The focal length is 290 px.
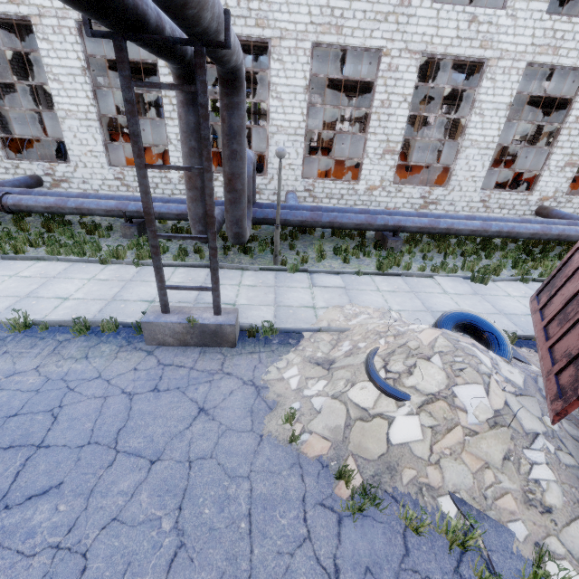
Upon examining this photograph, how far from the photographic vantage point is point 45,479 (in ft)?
11.6

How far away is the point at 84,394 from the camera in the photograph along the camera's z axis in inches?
182

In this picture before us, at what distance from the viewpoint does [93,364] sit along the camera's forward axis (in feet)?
17.1

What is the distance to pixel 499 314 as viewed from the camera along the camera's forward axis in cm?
763

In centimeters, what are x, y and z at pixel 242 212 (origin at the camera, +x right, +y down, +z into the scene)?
(-121, -202, 755)

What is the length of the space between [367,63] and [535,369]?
30.7 m

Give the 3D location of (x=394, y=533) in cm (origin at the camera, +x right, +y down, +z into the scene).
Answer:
(120, 277, 329)

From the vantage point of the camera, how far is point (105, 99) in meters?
61.1

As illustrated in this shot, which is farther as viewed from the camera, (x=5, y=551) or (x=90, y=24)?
(x=90, y=24)

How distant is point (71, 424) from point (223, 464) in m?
2.33

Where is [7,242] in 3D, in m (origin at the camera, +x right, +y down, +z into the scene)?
(-8.65, -1.43, 8.88)

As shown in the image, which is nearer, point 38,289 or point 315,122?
point 38,289

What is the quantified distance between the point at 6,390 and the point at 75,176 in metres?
12.6

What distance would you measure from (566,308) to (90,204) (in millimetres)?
12603

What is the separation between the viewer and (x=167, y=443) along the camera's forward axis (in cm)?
402

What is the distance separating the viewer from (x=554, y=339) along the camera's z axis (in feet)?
12.2

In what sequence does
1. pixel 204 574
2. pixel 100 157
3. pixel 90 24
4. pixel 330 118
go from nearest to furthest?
pixel 204 574 → pixel 90 24 → pixel 100 157 → pixel 330 118

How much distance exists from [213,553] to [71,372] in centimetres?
382

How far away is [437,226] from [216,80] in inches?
1002

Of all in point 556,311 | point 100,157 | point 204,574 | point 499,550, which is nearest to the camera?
point 204,574

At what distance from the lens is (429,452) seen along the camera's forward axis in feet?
12.5

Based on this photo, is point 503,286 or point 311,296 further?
point 503,286

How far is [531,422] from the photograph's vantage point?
396 centimetres
